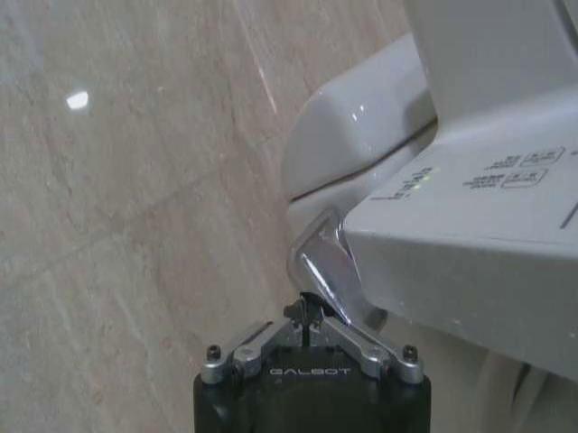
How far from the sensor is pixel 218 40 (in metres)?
0.331

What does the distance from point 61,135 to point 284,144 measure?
208mm

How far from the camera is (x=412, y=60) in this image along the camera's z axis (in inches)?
10.01

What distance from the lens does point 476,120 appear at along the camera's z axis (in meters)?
0.163

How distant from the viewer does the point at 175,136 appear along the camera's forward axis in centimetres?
29.0

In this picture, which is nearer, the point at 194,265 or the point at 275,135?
the point at 194,265

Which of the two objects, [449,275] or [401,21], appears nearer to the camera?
[449,275]

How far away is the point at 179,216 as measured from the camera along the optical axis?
0.906 ft

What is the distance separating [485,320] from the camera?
105 millimetres

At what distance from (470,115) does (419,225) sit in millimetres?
81

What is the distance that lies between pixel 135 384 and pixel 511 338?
351mm

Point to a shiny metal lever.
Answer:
(322, 266)

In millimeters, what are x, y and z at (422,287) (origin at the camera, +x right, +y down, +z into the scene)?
(56, 22, 123)

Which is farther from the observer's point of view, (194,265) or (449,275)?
(194,265)

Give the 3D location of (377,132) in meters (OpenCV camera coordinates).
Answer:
(0.066, -0.050, 0.223)

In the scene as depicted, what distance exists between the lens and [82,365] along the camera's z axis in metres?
0.296

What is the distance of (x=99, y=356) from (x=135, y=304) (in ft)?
0.223

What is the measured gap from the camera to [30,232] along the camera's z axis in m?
0.230
